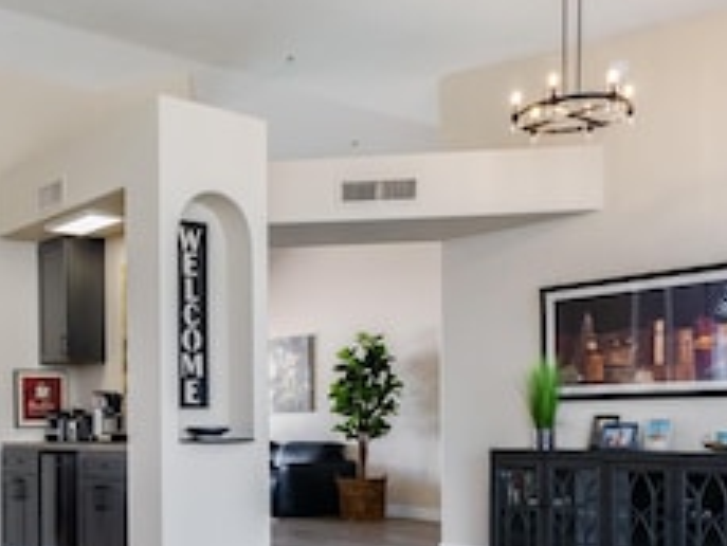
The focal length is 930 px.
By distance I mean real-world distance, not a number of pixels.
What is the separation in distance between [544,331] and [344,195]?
166cm

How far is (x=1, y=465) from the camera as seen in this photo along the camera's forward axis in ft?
19.9

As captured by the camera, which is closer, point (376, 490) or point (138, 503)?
point (138, 503)

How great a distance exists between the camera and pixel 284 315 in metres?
11.0

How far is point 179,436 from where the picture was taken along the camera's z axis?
494cm

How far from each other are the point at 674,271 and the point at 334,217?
208 centimetres

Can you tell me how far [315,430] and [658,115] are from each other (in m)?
5.35

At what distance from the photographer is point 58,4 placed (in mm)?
5956

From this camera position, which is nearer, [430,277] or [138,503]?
[138,503]

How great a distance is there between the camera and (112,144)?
5.47 metres

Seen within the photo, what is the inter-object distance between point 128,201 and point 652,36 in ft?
11.4

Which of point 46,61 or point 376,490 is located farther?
point 376,490

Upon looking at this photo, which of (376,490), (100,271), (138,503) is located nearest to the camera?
(138,503)

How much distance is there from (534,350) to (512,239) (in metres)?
0.81

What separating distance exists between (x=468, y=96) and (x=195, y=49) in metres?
2.03

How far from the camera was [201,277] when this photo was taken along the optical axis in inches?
218

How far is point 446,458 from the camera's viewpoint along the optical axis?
6.91 metres

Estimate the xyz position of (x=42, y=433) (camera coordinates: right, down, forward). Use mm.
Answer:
(-2349, 1158, 6408)

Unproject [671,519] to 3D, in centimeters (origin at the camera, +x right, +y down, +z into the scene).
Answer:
(168, 140, 540)

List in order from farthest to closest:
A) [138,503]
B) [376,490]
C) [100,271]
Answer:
[376,490]
[100,271]
[138,503]

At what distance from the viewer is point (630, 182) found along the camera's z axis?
6.42 m

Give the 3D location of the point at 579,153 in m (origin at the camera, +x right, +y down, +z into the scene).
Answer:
(1.33, -0.71, 6.57)

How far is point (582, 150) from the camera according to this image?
6581 mm
